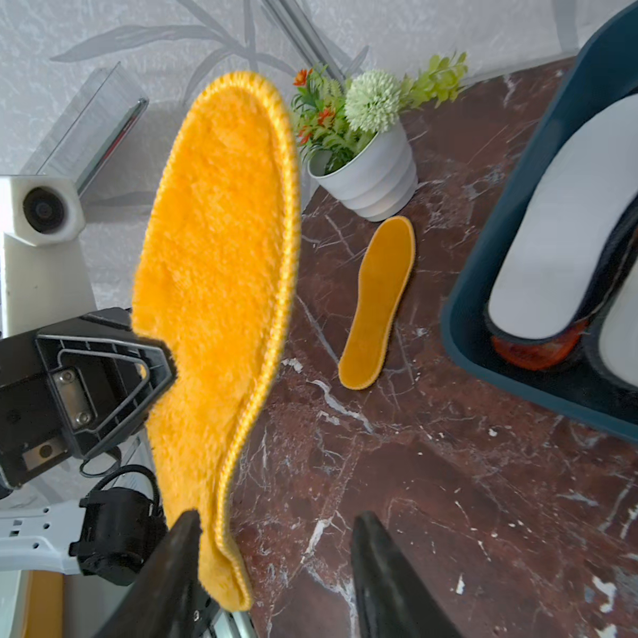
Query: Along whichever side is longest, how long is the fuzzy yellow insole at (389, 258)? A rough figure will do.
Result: 23 centimeters end to end.
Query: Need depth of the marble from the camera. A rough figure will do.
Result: Roughly 25 centimeters.
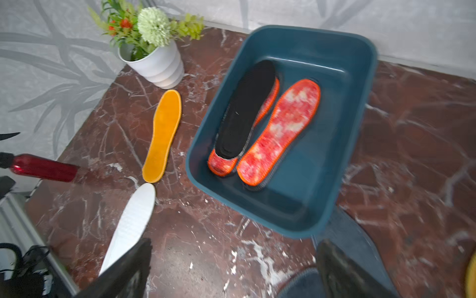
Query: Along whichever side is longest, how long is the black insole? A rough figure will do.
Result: 23 centimeters end to end.
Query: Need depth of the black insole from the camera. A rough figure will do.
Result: Roughly 37 centimeters.
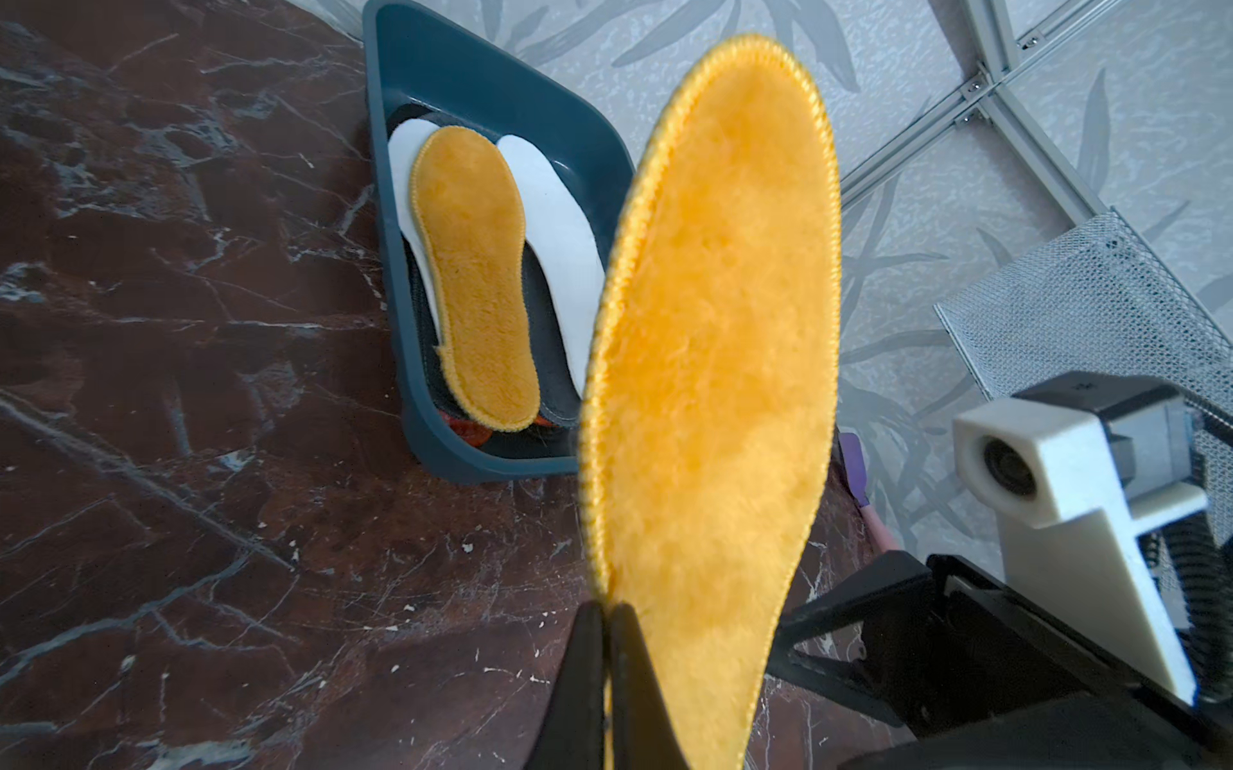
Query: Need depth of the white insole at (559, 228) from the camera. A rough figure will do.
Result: Roughly 36 centimeters.
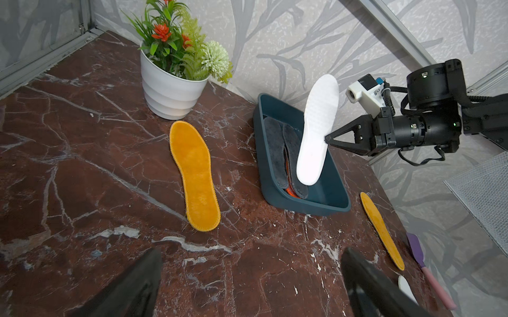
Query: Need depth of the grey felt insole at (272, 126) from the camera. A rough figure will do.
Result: Roughly 54 centimeters.
